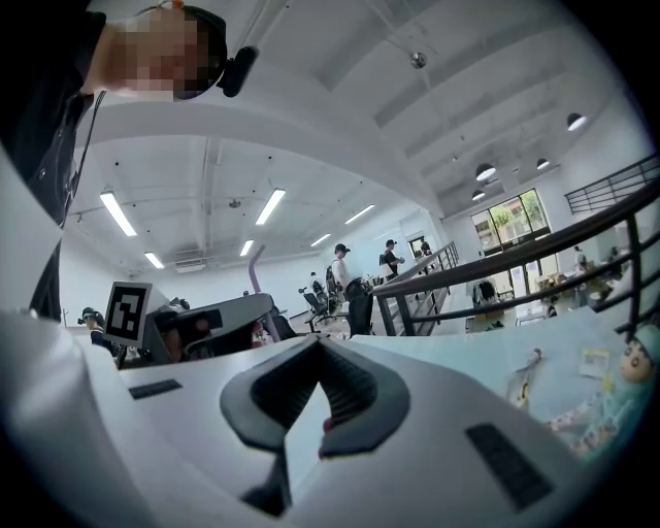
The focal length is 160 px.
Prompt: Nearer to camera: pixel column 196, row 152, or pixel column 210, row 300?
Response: Pixel column 196, row 152

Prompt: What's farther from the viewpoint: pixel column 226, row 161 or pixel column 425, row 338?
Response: Pixel column 226, row 161

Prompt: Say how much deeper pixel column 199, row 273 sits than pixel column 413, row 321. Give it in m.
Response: 3.57 m

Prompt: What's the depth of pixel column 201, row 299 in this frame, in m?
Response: 4.26 m

